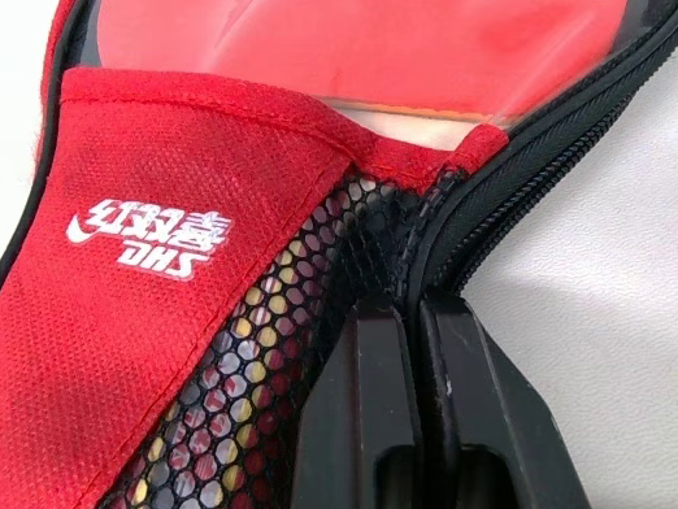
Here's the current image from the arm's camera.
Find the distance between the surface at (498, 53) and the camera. 11.5 cm
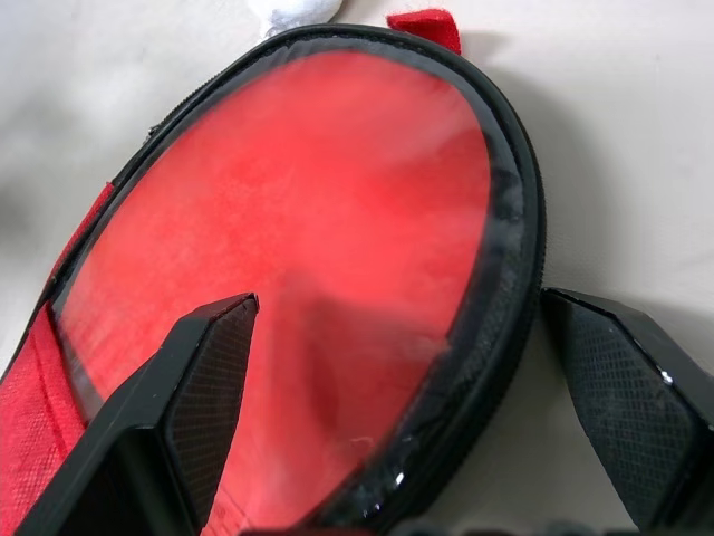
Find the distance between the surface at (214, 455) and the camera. 7.4 cm
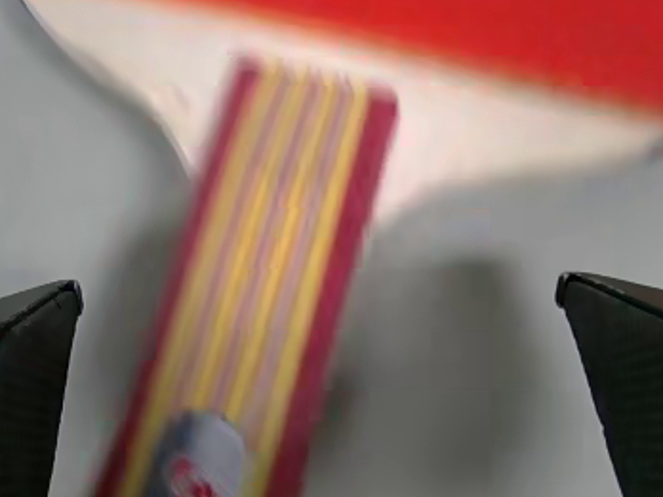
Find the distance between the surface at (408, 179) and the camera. 12.8 cm
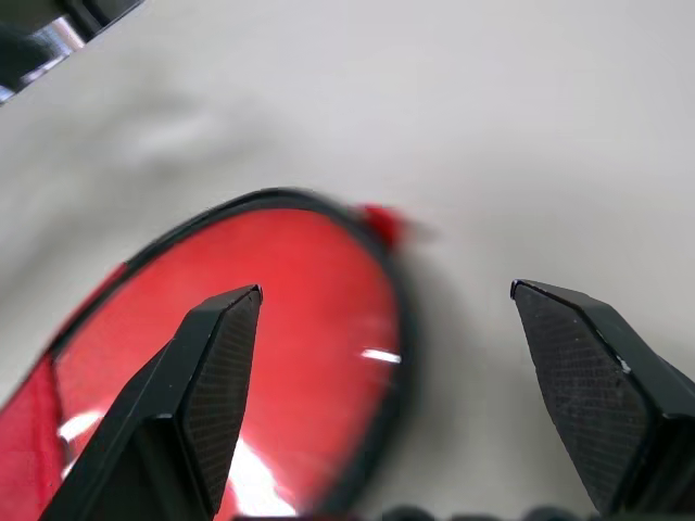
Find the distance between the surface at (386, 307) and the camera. 15.0 cm
